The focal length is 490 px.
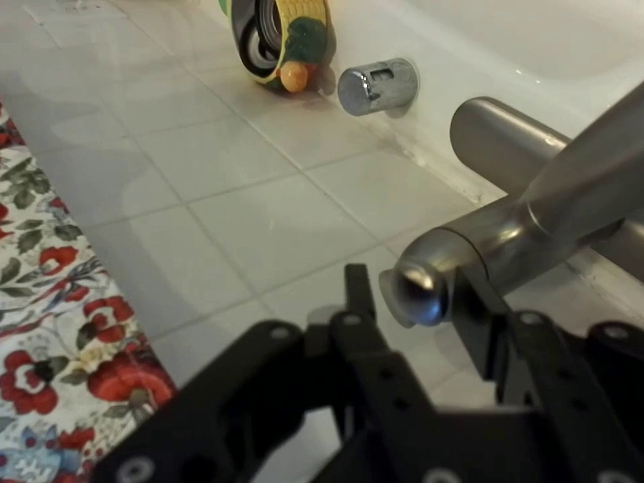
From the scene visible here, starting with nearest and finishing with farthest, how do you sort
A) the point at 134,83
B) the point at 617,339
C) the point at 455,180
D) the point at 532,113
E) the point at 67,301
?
the point at 617,339, the point at 67,301, the point at 532,113, the point at 455,180, the point at 134,83

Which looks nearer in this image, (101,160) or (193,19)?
(101,160)

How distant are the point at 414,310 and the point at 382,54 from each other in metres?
0.308

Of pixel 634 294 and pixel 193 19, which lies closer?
pixel 634 294

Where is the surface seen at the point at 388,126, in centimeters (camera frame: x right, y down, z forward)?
(6.7, -11.6, 49.4)

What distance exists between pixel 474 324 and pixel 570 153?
78 mm

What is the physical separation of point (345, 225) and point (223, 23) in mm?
452

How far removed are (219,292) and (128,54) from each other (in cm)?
40.0

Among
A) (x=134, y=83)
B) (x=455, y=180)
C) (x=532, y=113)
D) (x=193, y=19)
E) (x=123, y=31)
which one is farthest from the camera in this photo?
(x=193, y=19)

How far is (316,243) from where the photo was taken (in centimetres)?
36.8

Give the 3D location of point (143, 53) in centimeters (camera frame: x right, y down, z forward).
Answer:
(-21.4, -22.6, 59.2)

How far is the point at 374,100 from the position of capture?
42.3cm

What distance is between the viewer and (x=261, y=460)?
0.366 ft

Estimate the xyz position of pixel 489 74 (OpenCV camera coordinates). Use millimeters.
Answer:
(133, -132, 390)

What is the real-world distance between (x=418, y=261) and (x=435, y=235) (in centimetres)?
2.0

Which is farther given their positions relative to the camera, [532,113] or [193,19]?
[193,19]

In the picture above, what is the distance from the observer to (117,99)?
0.499 metres

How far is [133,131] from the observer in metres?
0.456

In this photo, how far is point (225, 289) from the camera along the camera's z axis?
1.061 feet

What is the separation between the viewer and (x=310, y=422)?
26.2 cm

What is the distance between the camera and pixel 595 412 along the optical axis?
8.6cm

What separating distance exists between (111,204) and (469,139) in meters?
0.291

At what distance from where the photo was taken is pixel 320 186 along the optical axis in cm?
42.3
